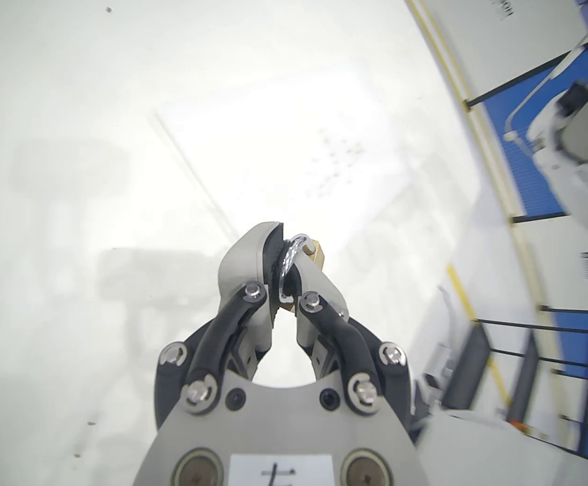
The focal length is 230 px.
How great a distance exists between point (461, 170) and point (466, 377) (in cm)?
182.7

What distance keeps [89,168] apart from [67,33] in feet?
0.35

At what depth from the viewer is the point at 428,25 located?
2032 millimetres

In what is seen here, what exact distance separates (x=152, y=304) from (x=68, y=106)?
0.497ft

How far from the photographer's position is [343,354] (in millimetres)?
71

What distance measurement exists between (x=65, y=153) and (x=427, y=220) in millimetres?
469

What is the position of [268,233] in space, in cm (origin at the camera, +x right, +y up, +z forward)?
(-1.2, 0.4, 10.4)

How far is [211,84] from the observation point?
195mm

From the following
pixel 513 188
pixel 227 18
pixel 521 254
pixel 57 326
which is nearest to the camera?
pixel 57 326

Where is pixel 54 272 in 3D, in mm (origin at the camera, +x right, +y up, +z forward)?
(-154, -19, 131)

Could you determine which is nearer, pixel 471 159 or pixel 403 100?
pixel 403 100

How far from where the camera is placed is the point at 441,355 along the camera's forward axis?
1.49 m

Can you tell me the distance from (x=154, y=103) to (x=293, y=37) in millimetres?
189

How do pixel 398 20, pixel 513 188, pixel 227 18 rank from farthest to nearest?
pixel 513 188 > pixel 398 20 > pixel 227 18

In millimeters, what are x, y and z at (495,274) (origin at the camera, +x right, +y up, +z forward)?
(2084, -322, 2257)

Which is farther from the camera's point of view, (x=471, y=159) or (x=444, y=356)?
(x=444, y=356)

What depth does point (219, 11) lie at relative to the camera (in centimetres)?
20.5

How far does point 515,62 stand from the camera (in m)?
1.81

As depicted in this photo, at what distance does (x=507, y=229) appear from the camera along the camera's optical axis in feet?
8.49

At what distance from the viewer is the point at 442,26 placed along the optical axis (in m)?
2.00

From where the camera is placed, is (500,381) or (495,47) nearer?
(495,47)

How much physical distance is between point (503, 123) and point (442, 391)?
2577 millimetres

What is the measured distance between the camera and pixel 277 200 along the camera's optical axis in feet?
0.74
